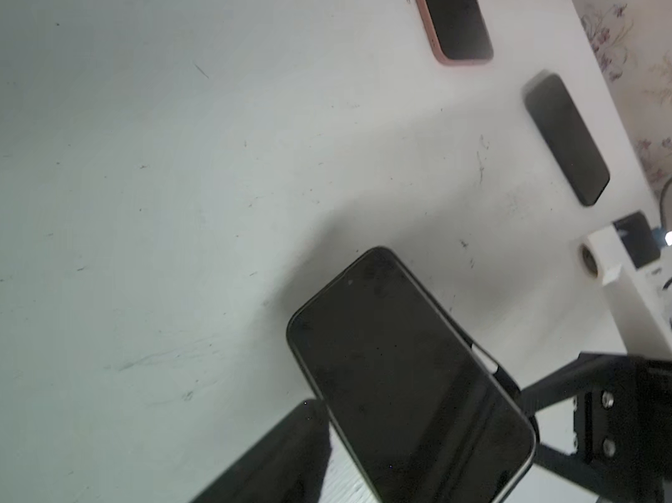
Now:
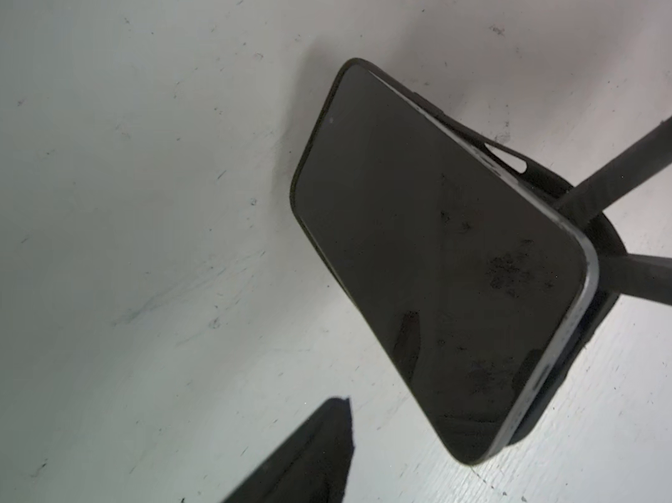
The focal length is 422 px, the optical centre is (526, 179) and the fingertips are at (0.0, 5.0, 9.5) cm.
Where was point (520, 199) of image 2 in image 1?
[498, 393]
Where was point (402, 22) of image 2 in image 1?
[411, 216]
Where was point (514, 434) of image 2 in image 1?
out of view
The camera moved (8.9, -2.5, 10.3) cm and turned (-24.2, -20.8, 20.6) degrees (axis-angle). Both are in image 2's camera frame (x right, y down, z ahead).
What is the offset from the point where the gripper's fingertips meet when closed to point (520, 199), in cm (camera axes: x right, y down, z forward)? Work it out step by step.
In image 1: (498, 393)
Lens distortion: small
Corrected for the turn = (498, 393) rotated by (24.2, 20.8, -20.6) degrees = (693, 177)
Disparity in x = 693 - 520 = 173 px
Pixels from centre = 693 - 526 = 167 px
Depth = (focal length * move right - pixels from centre * move ahead) / disparity = (422 * 8.9 - 167 * 10.3) / 173 = (3755.8 - 1720.1) / 173 = 2035.7 / 173 = 11.8 cm
Right of the camera = (x - centre x) * depth / focal length = (520 - 526) * 11.8 / 422 = -0.2 cm
Down from the camera = (y - centre y) * depth / focal length = (199 - 179) * 11.8 / 422 = 0.6 cm
From the fingertips = (right, down, depth) - fingertips = (-0.2, 0.6, 11.8) - (0.0, 5.0, 9.5) = (-0.2, -4.4, 2.3) cm
Between the fingers? no
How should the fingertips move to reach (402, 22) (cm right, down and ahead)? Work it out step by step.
In image 1: (411, 216)
Lens distortion: small
Corrected for the turn = (411, 216) rotated by (24.2, 20.8, -20.6) degrees = (552, 47)
Disparity in x = 552 - 402 = 150 px
Pixels from centre = 552 - 526 = 26 px
Depth = (focal length * move right - pixels from centre * move ahead) / disparity = (422 * 8.9 - 26 * 10.3) / 150 = (3755.8 - 267.8) / 150 = 3488 / 150 = 23.3 cm
Right of the camera ≈ -6.9 cm
Down from the camera ≈ -8.1 cm
From the fingertips = (right, down, depth) - fingertips = (-6.9, -8.1, 23.3) - (0.0, 5.0, 9.5) = (-6.9, -13.1, 13.8) cm
Between the fingers? no
